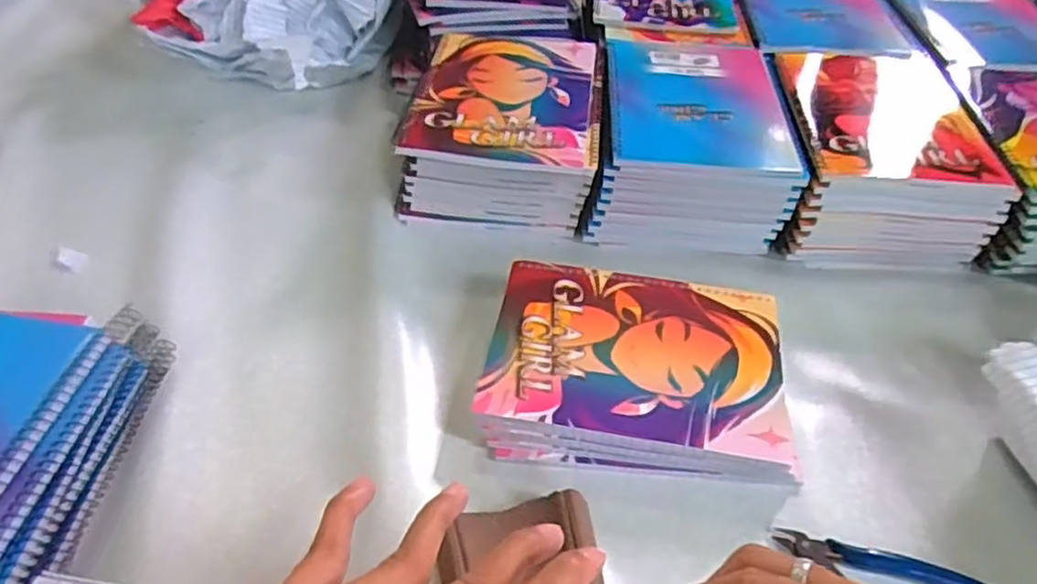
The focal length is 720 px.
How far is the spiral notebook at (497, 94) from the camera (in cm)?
62.3
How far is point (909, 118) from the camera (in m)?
0.620
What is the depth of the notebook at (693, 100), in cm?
62.8
